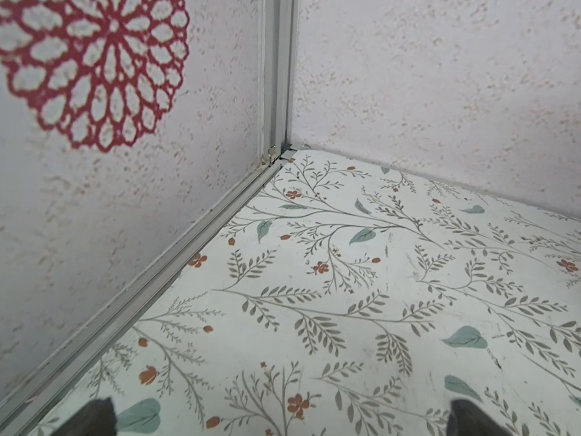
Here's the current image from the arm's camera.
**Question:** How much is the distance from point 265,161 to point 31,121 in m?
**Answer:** 0.31 m.

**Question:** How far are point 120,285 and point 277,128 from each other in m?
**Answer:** 0.29 m.

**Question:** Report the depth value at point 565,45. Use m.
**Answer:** 0.35 m.

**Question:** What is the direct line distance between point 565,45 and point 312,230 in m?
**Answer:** 0.30 m.

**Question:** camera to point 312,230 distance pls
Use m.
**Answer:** 0.34 m.

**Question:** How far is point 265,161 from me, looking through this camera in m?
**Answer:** 0.50 m.

